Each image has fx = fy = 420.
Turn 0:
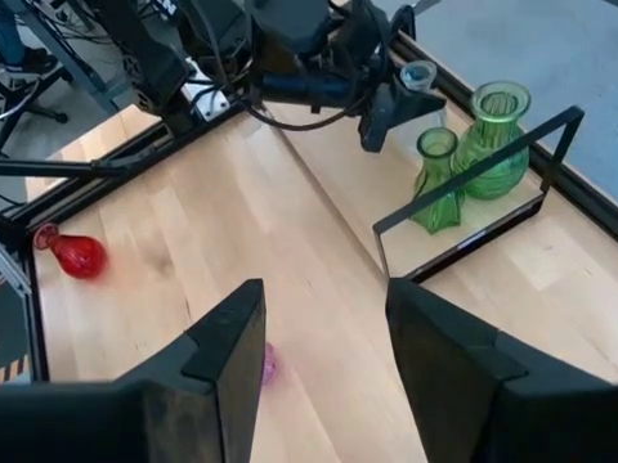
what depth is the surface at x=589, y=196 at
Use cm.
50.5
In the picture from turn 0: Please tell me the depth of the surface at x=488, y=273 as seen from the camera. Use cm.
50.1
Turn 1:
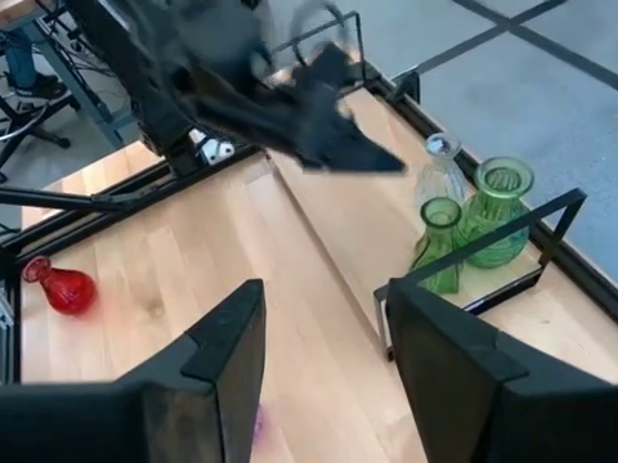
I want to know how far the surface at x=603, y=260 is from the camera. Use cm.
139.3
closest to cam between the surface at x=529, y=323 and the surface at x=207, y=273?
surface at x=529, y=323
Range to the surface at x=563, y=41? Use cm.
203.7
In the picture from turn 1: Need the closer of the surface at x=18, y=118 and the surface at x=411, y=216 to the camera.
surface at x=411, y=216
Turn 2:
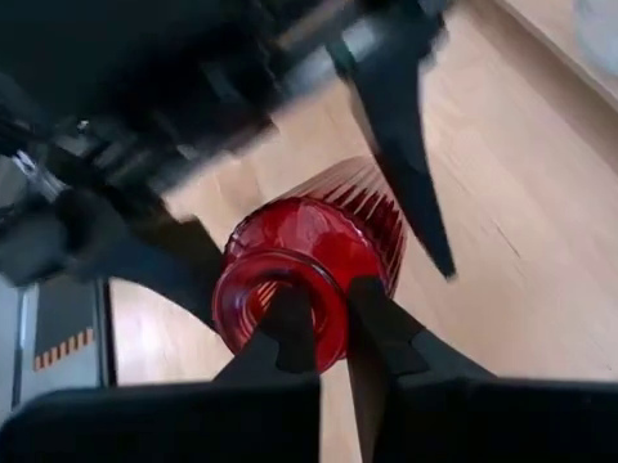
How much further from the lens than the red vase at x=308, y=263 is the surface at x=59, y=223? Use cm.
3.0
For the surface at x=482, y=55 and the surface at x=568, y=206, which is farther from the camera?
surface at x=482, y=55
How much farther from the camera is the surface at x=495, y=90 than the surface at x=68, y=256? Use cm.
20.0
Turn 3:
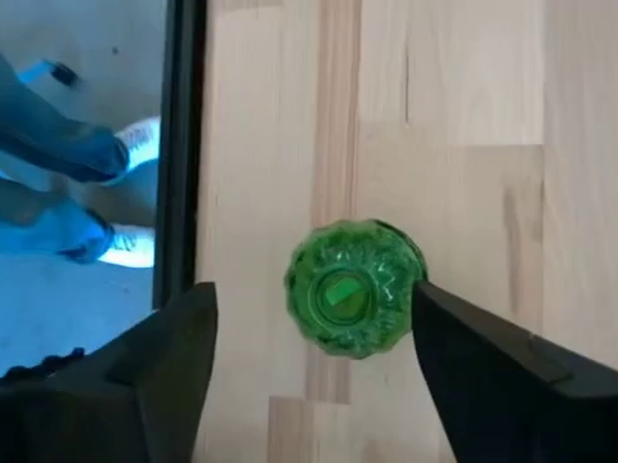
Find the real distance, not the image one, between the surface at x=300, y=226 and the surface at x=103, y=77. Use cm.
115.9
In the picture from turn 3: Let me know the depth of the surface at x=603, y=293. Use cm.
21.1
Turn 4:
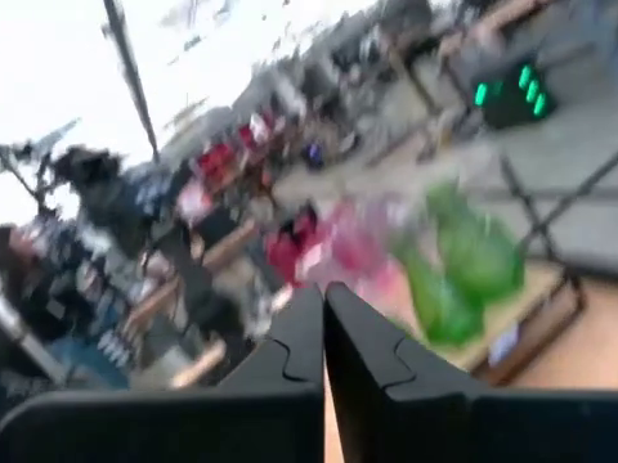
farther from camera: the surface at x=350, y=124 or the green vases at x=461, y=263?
surface at x=350, y=124
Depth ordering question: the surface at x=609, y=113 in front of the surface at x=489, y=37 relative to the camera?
Yes.
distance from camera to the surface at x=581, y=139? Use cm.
259.8
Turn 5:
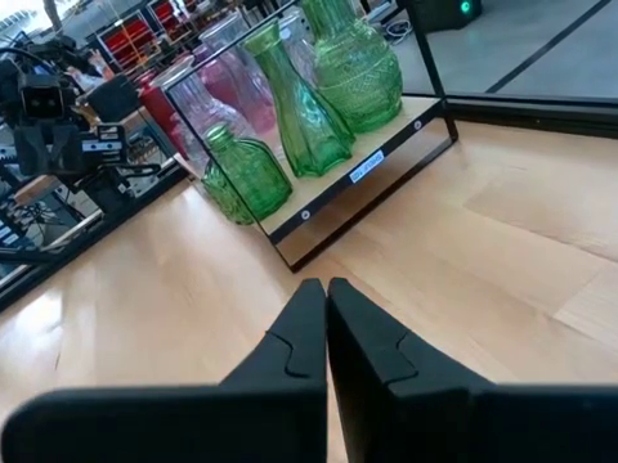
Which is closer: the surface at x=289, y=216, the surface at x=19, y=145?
surface at x=289, y=216
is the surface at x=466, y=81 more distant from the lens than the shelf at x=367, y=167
Yes.
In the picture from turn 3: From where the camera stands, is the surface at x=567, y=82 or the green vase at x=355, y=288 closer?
green vase at x=355, y=288
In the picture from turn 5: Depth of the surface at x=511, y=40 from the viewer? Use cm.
242.7
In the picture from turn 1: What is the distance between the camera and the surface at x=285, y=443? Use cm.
47.2
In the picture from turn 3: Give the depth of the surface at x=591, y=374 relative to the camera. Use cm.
6.4
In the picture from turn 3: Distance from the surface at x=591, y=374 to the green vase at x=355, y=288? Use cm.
11.8
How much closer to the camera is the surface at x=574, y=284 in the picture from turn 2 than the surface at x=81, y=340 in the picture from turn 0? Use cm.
33.4
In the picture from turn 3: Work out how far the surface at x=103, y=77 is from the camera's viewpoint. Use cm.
114.7
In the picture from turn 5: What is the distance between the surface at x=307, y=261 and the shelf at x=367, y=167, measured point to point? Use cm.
9.8
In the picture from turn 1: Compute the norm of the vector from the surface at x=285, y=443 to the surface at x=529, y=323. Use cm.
31.2
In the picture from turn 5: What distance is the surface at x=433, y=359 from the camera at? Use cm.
6.6
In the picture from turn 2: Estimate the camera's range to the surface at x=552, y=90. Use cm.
30.8
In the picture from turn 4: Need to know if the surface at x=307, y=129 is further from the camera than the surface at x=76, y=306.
Yes.
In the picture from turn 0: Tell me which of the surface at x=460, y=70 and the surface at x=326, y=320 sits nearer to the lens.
surface at x=326, y=320
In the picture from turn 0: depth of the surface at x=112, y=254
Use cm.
65.7
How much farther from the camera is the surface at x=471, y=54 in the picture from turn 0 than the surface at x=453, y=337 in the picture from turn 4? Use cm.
138.4
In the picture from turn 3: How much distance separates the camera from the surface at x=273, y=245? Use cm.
24.7
